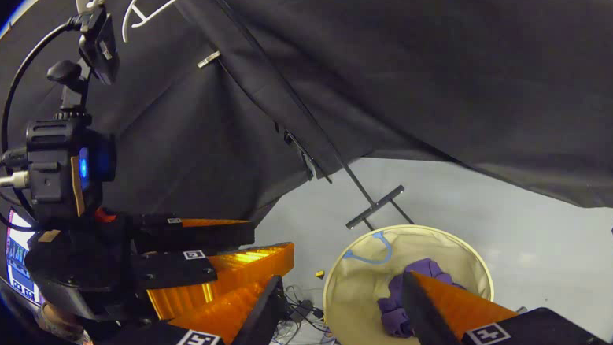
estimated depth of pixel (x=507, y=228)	57.1 cm
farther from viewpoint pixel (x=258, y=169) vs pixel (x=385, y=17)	pixel (x=258, y=169)
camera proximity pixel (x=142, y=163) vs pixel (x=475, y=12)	pixel (x=475, y=12)
